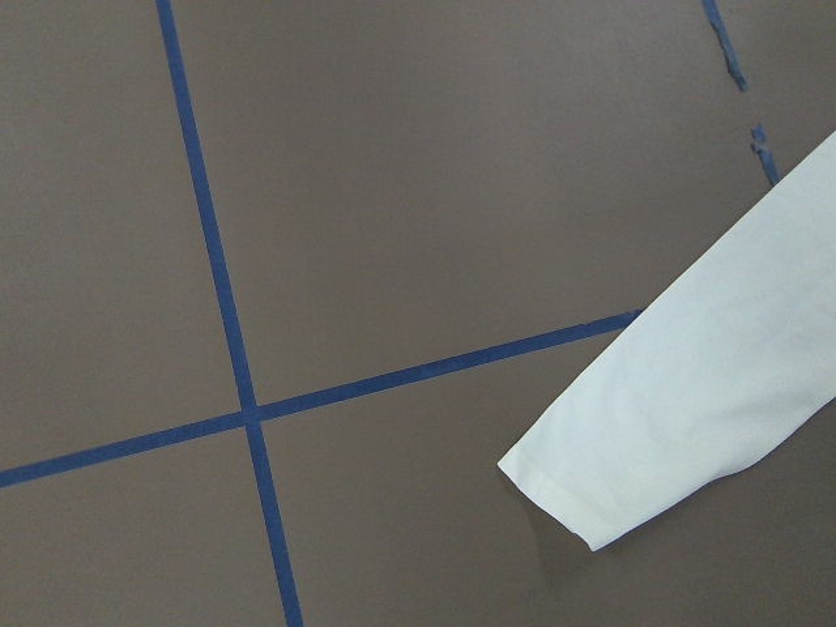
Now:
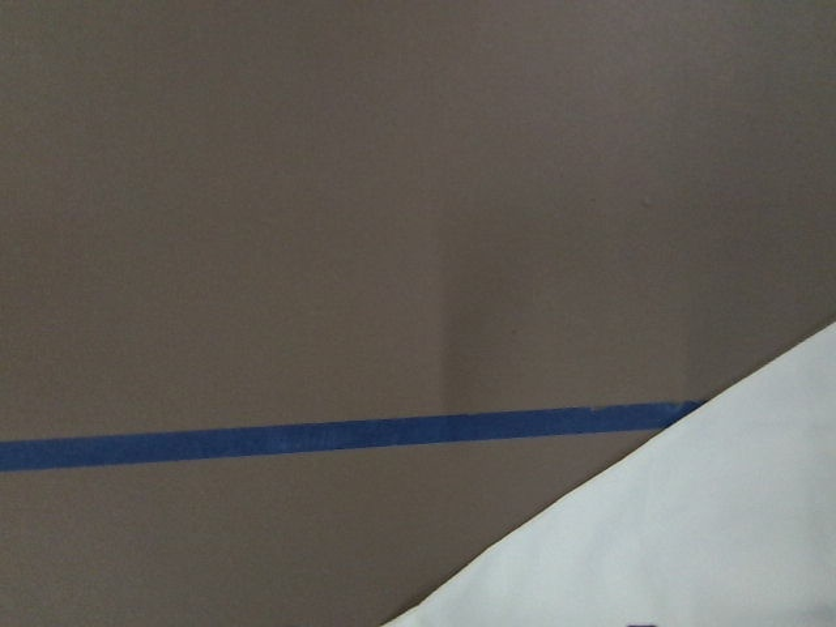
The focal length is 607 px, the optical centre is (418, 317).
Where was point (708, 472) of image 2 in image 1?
[657, 344]
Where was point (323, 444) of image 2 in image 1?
[449, 369]
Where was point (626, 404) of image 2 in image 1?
[602, 318]
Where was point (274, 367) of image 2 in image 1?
[416, 335]
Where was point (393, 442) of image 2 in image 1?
[485, 361]
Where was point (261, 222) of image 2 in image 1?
[394, 265]
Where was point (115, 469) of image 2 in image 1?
[349, 401]
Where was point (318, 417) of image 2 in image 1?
[443, 356]
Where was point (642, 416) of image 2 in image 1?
[613, 322]
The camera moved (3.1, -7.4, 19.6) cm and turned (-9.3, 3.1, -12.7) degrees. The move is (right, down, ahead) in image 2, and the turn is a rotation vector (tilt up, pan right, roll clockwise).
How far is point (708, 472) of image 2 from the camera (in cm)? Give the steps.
Same point in image 1: (657, 344)
Lens distortion: small
Corrected for the turn = (657, 344) rotated by (9.3, -3.1, 12.7) degrees = (619, 294)
Disparity in y = 294 - 472 = -178 px
Pixels from centre = 294 - 317 = -23 px
Depth = (focal length * move down - pixels from centre * move ahead) / disparity = (607 * (-7.4) - (-23) * 19.6) / (-178) = (-4491.8 - (-450.8)) / (-178) = -4041 / (-178) = 22.7 cm
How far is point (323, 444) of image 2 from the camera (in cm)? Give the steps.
Same point in image 1: (449, 369)
Lens distortion: small
Corrected for the turn = (449, 369) rotated by (9.3, -3.1, 12.7) degrees = (415, 273)
Disparity in y = 273 - 444 = -171 px
Pixels from centre = 273 - 317 = -44 px
Depth = (focal length * move down - pixels from centre * move ahead) / disparity = (607 * (-7.4) - (-44) * 19.6) / (-171) = (-4491.8 - (-862.4)) / (-171) = -3629.4 / (-171) = 21.2 cm
